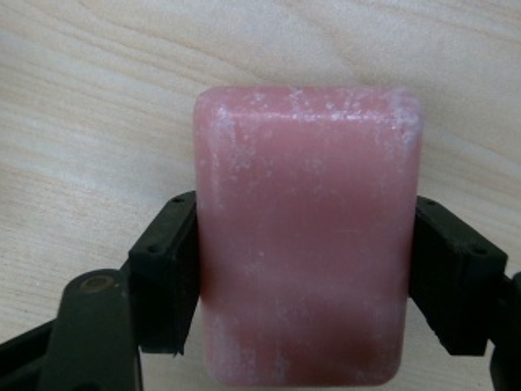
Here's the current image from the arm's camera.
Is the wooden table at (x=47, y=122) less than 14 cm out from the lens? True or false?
True.
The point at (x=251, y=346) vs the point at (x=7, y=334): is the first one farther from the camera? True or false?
False.
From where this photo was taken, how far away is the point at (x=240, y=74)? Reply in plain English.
About 10.4 cm from the camera.
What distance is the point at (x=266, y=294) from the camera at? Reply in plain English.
Depth: 7.8 cm.
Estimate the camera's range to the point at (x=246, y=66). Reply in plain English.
Approximately 10.4 cm.
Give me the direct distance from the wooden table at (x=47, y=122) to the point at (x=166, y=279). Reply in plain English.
The distance is about 7.3 cm.
